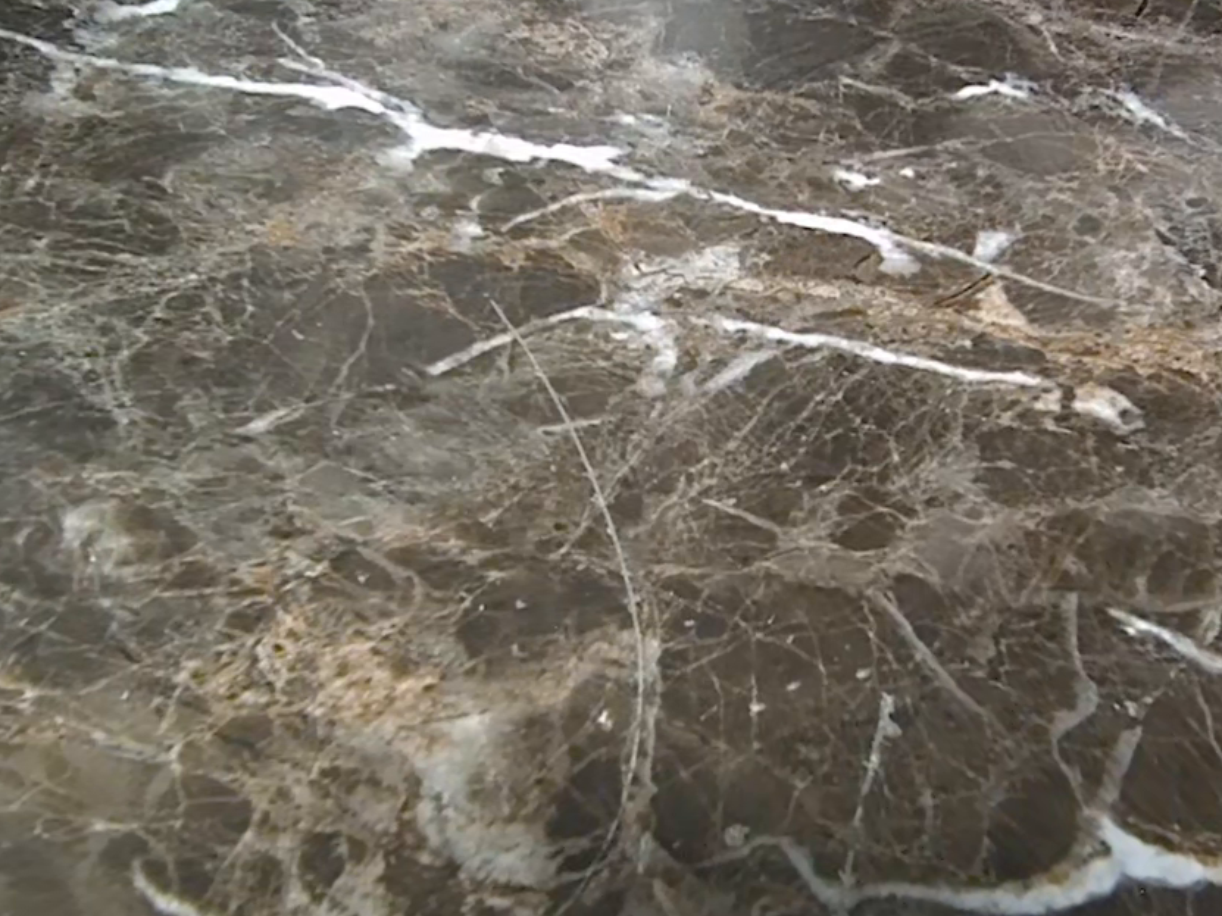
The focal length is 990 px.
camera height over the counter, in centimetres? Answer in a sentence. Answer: The camera is 17.0 centimeters above the counter.
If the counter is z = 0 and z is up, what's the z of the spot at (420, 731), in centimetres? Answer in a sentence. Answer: The spot at (420, 731) is 0.0 centimeters above the counter.
